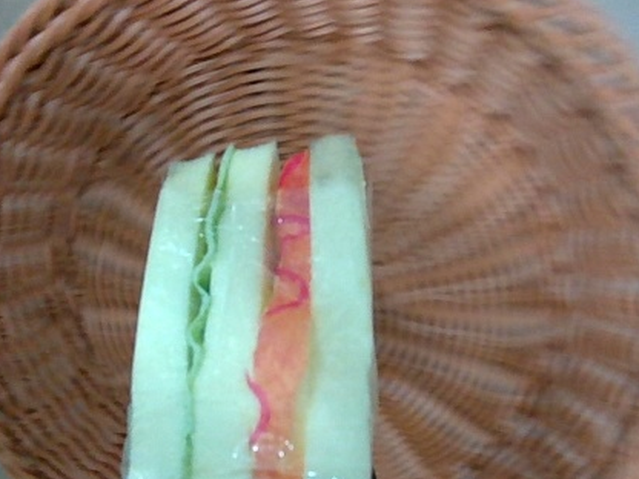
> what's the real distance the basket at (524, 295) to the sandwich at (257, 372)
Around 17.1 centimetres
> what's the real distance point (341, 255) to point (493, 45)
Around 12.0 centimetres
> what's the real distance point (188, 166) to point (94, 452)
Around 19.1 centimetres
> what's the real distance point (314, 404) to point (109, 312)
Around 19.3 centimetres
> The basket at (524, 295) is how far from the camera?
Around 25.0 centimetres
